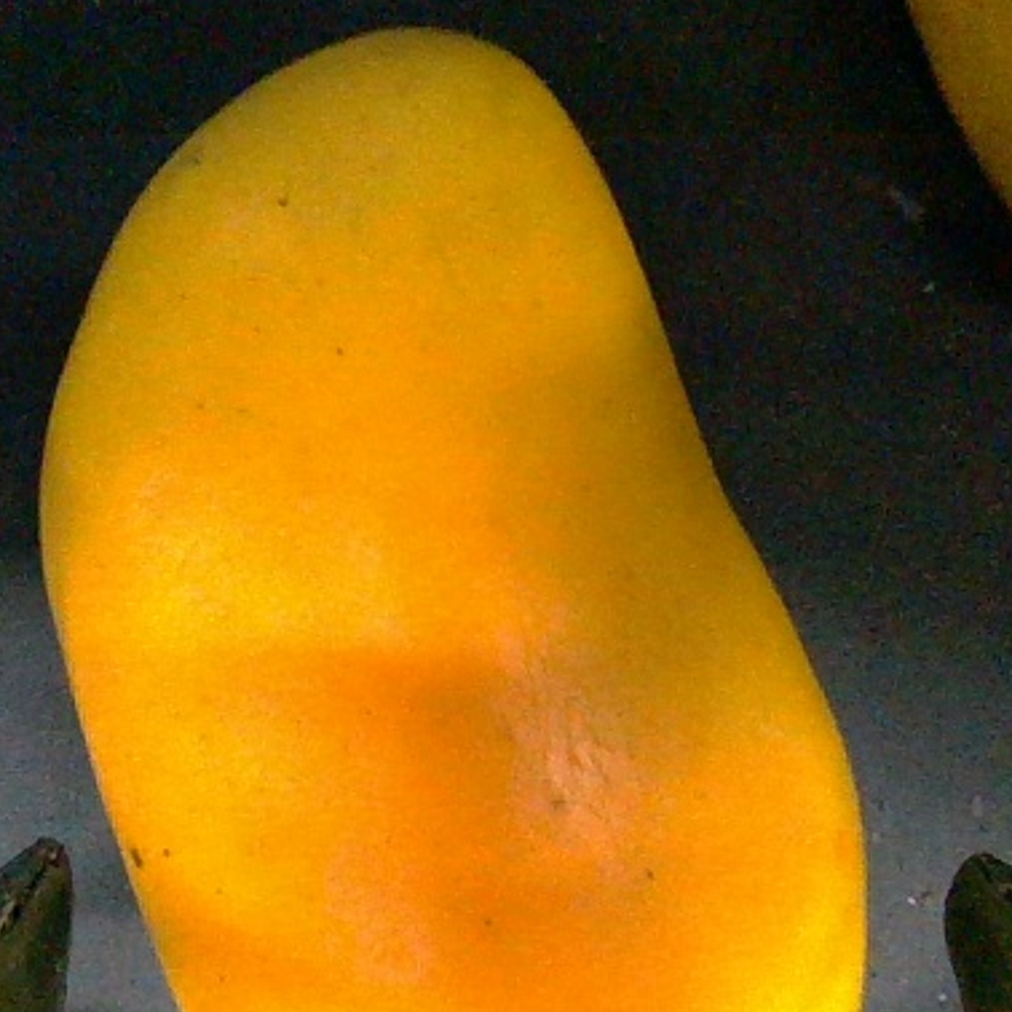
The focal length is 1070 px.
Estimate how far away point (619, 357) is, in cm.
8.3
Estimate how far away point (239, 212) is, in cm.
8.0
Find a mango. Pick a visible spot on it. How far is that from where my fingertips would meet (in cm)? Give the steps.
Where the fingertips would meet: pixel (504, 886), depth ≈ 10.0 cm
Mango: pixel (445, 662), depth ≈ 7.5 cm
Forward = object depth − fingertip depth = 7.5 − 10.0 = -2.5 cm
Right of the fingertips ≈ -0.6 cm
Down from the fingertips ≈ -2.1 cm
Distance = √(forward² + right² + down²) = √((-2.5)² + (-0.6)² + (-2.1)²) = 3.3 cm
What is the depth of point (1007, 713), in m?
0.126
